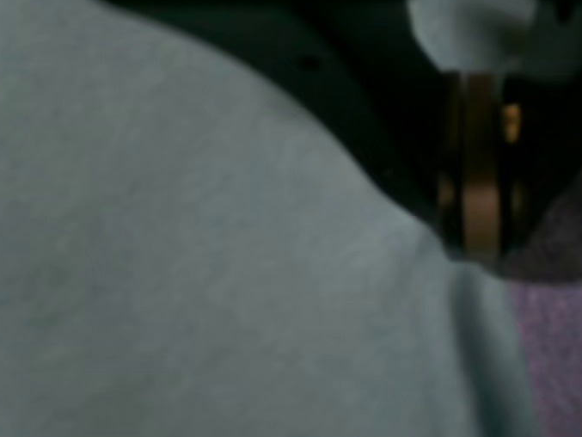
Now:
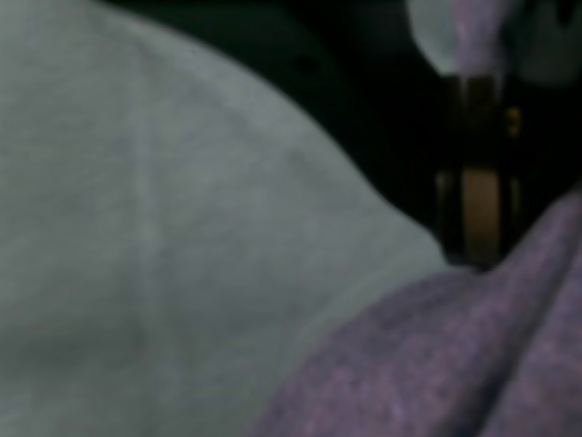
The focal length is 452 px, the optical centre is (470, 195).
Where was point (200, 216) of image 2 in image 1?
hidden
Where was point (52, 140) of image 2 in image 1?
hidden
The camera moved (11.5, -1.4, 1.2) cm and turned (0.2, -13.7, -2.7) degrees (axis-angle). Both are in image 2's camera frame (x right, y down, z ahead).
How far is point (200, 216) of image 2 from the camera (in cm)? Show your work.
Same point in image 1: hidden, so can't triangulate
Depth by eye ≈ 12.1 cm
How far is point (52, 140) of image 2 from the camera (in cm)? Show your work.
Same point in image 1: hidden, so can't triangulate
Depth by eye ≈ 12.2 cm
